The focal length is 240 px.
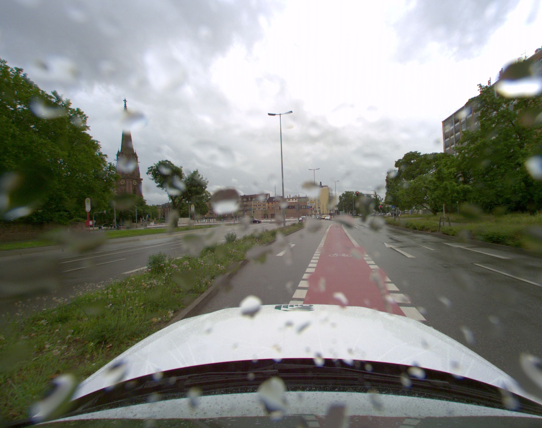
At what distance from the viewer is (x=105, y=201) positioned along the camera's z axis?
4201cm

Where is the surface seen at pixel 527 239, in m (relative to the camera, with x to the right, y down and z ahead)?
(9.98, 0.96, 8.34)

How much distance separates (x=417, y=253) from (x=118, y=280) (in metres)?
9.58

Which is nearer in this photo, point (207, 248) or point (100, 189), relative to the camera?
point (207, 248)

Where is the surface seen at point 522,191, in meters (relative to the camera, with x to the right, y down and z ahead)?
(24.06, -2.08, 20.52)

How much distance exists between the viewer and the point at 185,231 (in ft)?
108

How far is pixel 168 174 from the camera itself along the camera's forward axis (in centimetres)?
3933

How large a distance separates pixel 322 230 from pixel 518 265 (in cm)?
1800

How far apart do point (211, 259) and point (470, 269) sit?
7.69 meters

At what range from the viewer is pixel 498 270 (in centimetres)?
583

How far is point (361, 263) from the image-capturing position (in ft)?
24.2

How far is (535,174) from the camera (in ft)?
62.2

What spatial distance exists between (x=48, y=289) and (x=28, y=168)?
2766 cm

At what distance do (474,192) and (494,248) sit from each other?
1907 centimetres

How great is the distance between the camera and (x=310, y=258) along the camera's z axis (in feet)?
27.7

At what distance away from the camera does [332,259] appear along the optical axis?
8.25m

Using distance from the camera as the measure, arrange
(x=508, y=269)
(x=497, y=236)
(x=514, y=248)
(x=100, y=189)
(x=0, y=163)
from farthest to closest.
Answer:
(x=100, y=189), (x=0, y=163), (x=497, y=236), (x=514, y=248), (x=508, y=269)

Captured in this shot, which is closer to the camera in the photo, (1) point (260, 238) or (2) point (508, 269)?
(2) point (508, 269)

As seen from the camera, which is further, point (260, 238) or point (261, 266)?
point (260, 238)

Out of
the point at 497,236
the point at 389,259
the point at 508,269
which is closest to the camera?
the point at 508,269

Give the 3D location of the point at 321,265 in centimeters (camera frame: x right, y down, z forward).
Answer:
(157, 156, 710)

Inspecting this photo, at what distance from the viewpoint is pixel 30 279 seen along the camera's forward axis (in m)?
7.92

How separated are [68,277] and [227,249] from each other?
487 cm
